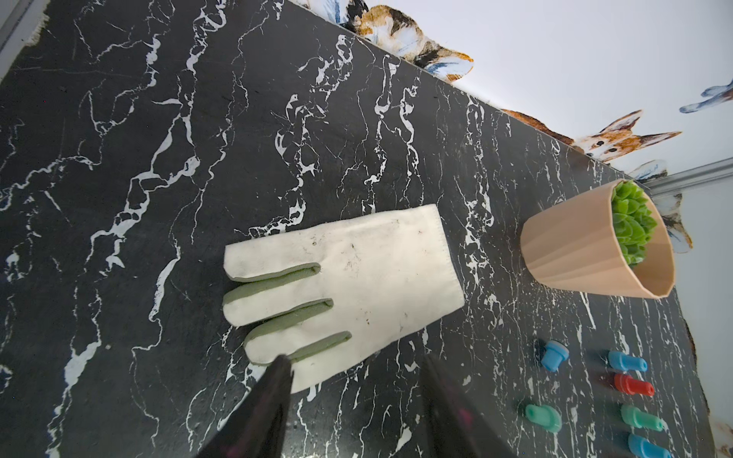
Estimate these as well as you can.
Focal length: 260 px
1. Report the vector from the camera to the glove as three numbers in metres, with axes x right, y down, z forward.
(-0.009, 0.058, 0.266)
